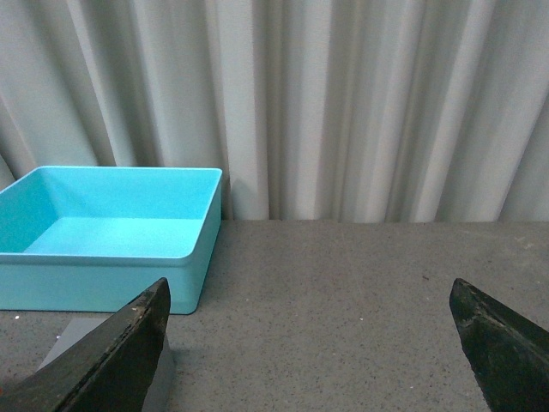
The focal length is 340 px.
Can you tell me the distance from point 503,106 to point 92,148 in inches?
27.26

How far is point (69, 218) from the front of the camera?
0.629 metres

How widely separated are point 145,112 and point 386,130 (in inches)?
15.97

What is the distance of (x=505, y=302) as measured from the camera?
46.3 centimetres

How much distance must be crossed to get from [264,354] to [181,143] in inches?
14.42

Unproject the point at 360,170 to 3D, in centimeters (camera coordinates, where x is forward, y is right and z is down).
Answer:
(62.2, 15.6, -7.2)

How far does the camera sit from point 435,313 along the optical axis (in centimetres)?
44.4

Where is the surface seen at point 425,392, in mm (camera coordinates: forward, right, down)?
(351, 157, 190)

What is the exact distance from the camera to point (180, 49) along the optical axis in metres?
0.504

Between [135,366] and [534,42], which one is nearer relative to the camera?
[135,366]

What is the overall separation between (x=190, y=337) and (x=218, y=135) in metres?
0.343

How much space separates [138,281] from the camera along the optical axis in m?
0.396

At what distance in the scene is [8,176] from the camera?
60.9cm

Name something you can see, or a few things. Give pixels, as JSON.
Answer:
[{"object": "box", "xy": [102, 282]}]

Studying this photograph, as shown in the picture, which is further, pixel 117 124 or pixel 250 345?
pixel 117 124

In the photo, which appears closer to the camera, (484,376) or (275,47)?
(484,376)

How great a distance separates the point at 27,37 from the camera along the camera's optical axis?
47.4 centimetres

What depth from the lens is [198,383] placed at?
357 mm
